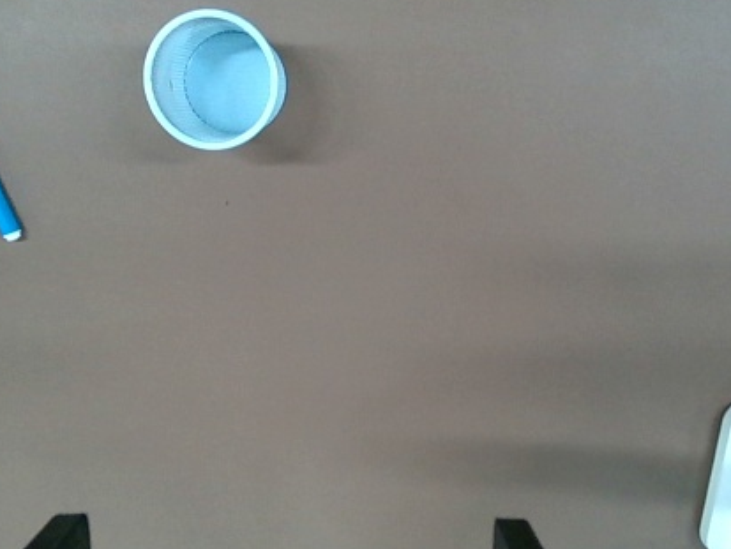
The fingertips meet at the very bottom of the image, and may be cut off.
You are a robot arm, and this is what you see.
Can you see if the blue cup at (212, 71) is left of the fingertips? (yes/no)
Yes
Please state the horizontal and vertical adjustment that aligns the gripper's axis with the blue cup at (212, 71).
Left 9.0 centimetres and up 18.5 centimetres
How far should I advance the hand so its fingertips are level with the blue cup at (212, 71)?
Approx. 39.8 centimetres
